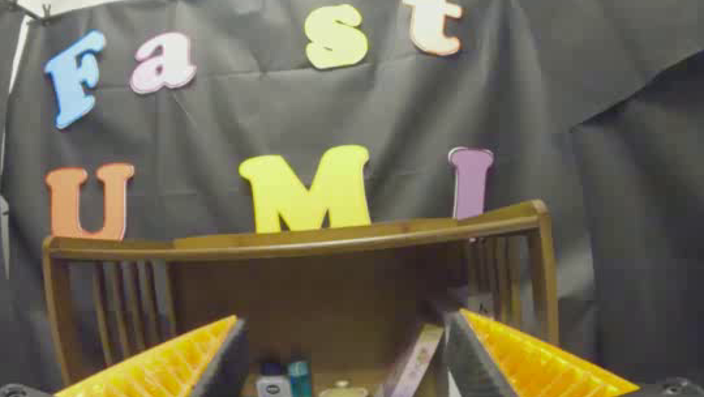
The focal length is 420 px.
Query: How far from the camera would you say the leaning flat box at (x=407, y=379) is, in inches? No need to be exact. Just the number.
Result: 22
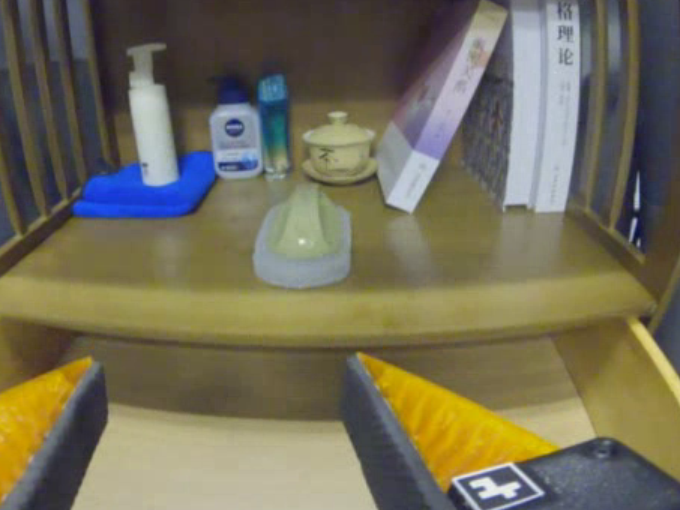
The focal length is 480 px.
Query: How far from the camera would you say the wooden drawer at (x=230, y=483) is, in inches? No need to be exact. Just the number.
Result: 12
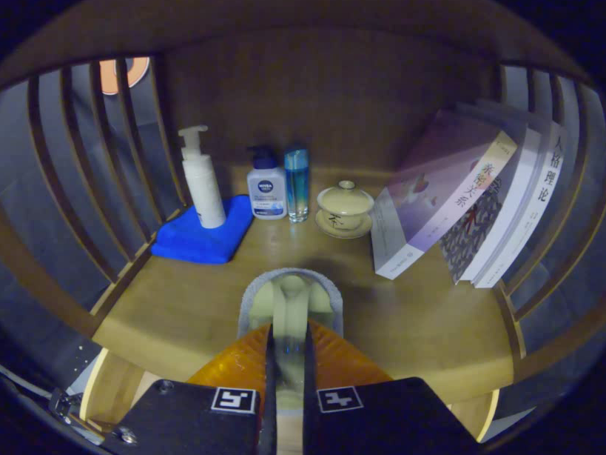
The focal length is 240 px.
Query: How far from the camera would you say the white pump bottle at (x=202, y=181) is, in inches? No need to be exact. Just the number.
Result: 12
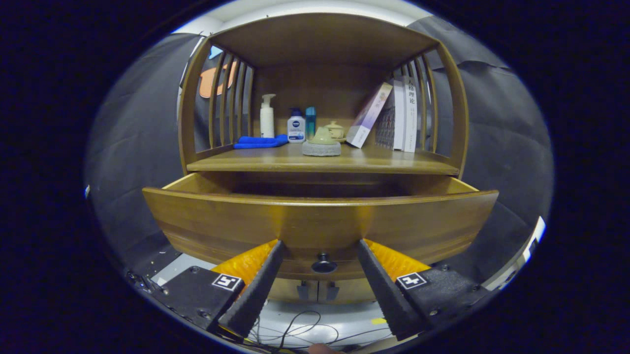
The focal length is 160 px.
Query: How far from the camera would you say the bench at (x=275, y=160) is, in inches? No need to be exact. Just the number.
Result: 10
